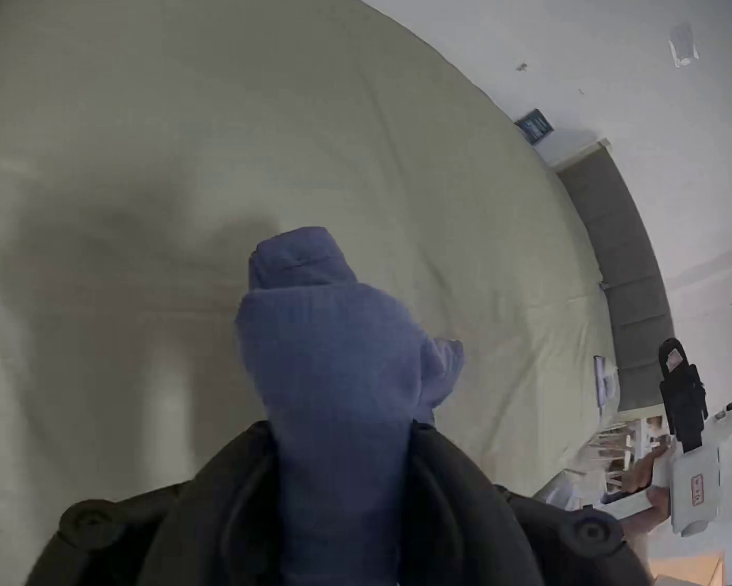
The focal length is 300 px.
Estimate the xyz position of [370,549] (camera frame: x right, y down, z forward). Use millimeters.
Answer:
(3, 81, 71)

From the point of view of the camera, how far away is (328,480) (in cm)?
7.8

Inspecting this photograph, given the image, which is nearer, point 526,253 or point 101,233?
point 101,233

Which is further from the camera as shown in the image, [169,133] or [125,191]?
[169,133]

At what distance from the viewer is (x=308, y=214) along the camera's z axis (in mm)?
233

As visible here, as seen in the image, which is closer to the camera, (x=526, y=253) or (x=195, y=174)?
(x=195, y=174)

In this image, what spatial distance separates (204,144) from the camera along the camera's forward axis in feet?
0.624

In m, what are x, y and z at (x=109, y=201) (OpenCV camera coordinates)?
(-0.167, -0.060, 0.139)

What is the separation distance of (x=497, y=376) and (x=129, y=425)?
1.232 ft

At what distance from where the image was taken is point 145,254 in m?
0.151

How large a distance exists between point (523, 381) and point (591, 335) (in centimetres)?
59.1

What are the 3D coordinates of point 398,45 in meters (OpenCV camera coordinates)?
(0.085, -0.573, 0.528)

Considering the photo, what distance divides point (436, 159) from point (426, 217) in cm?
13.0

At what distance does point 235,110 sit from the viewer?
214 millimetres

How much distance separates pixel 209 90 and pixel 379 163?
194 millimetres

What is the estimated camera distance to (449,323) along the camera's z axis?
0.995ft

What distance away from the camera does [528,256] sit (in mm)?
519

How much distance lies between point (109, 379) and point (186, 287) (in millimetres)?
76

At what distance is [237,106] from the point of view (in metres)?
0.217

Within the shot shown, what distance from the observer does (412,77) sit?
0.478 meters

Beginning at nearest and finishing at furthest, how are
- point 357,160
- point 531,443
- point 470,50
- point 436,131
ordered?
point 357,160 → point 531,443 → point 436,131 → point 470,50

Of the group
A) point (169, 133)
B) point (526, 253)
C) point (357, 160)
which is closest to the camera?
point (169, 133)

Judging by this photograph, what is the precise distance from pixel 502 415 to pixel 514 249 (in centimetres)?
28.2
